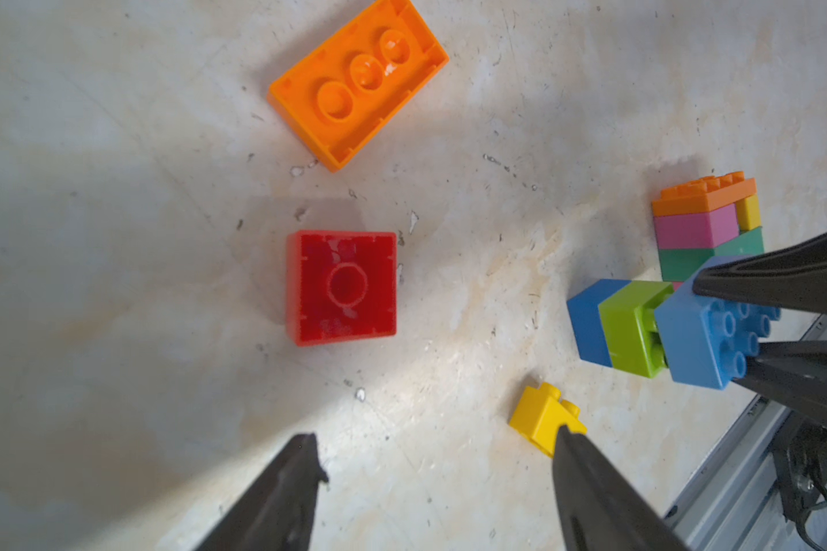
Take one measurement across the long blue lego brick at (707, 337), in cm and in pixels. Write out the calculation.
Real size ≈ 3.5 cm
Opposite edges: (690, 384), (722, 300)
Apparent size = √((722 - 690)² + (384 - 300)²) = 90 px
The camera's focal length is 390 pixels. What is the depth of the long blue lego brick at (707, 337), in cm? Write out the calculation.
Depth = focal length × real size / apparent size = 390 × 3.5 / 90 = 15.2 cm
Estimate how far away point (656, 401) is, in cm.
23.1
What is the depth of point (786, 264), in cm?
14.6
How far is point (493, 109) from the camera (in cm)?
17.8
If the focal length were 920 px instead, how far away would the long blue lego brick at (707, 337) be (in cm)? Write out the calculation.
Depth = focal length × real size / apparent size = 920 × 3.5 / 90 = 35.8 cm
